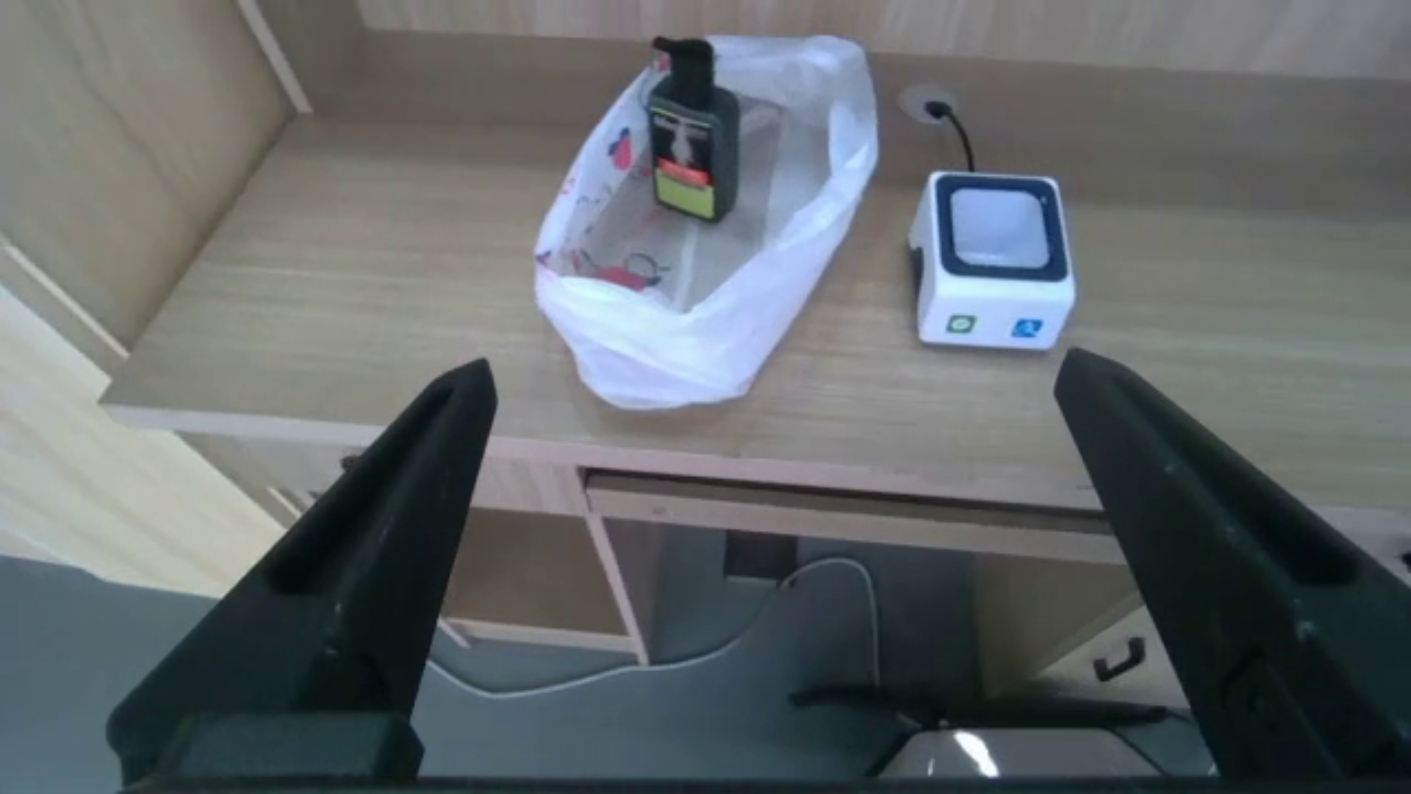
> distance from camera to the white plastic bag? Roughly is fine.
Looks like 17 inches.
